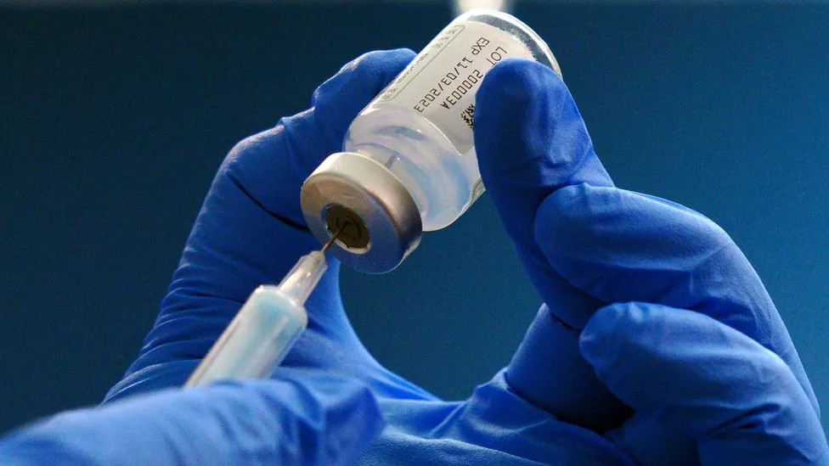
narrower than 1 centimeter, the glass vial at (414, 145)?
No.
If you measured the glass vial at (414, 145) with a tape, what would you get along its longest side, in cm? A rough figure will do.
5 centimeters.
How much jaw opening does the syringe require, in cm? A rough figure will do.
1 centimeter.
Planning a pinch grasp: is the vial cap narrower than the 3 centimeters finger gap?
Yes.
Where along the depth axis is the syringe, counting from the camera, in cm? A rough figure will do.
20 centimeters.
